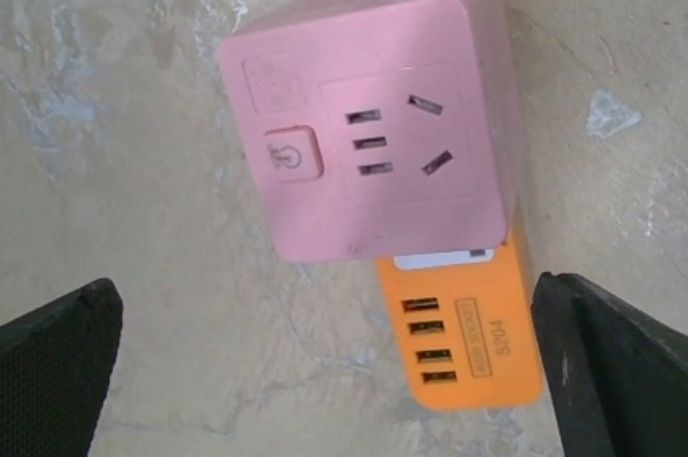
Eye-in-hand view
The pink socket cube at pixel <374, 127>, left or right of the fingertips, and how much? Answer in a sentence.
My estimate is 8 mm to the right.
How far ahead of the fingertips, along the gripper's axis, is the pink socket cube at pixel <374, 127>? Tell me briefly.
About 29 mm.
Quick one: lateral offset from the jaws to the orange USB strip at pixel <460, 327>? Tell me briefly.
Something like 37 mm to the right.
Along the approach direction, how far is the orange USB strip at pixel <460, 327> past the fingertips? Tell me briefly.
40 mm in the pointing direction.
